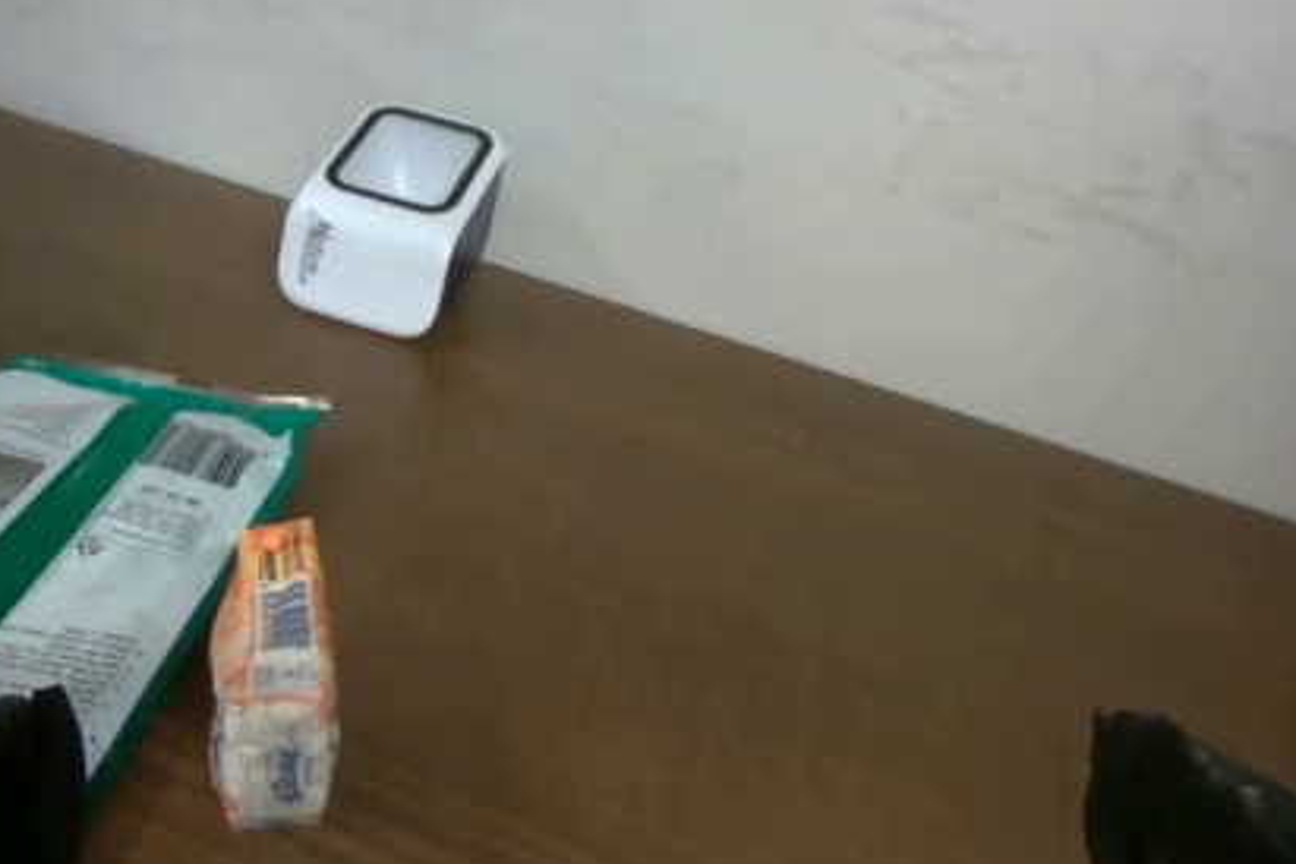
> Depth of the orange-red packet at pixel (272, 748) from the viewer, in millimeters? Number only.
261
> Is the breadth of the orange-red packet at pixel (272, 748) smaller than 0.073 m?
Yes
